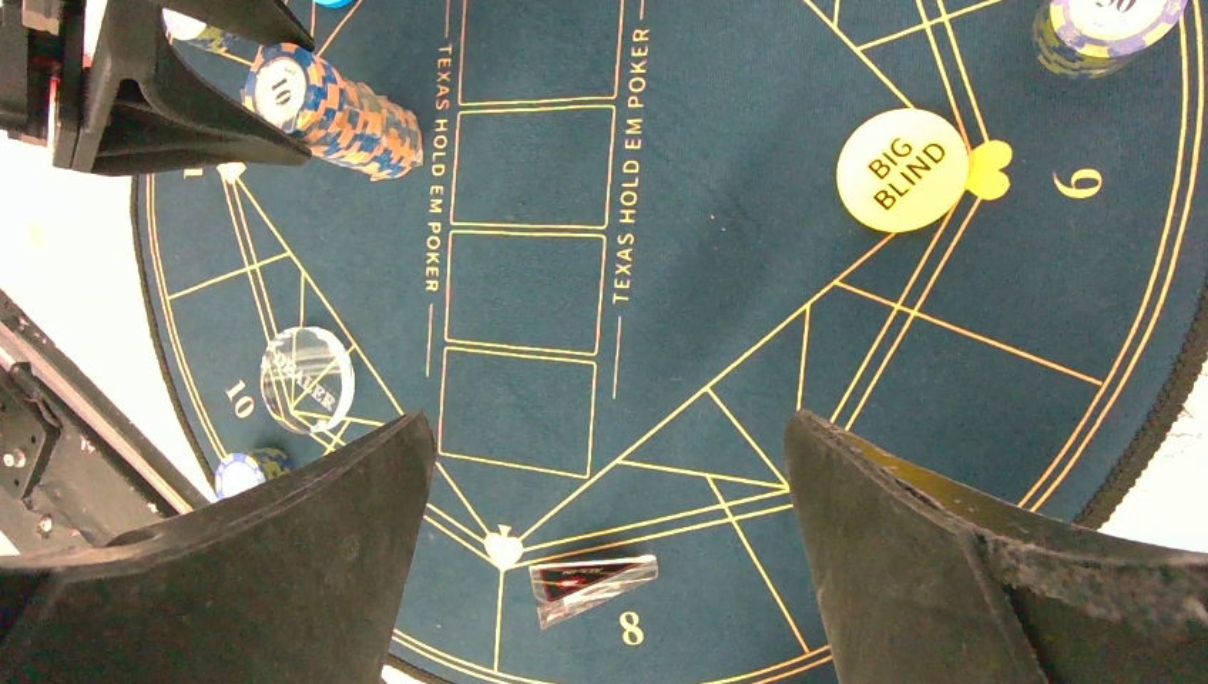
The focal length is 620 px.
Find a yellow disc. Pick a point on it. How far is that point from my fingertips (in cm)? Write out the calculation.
Where the fingertips would meet: at (606, 425), depth ≈ 14.9 cm
Yellow disc: at (903, 157), depth ≈ 25.6 cm
Forward = object depth - fingertip depth = 25.6 - 14.9 = 10.7 cm
Right of the fingertips ≈ 12.4 cm
Down from the fingertips ≈ -9.8 cm
Distance = sqrt(forward^2 + right^2 + down^2) = sqrt(10.7^2 + 12.4^2 + (-9.8)^2) = 19.1 cm
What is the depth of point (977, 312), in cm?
25.4
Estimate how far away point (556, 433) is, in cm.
31.9
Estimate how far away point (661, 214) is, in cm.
29.5
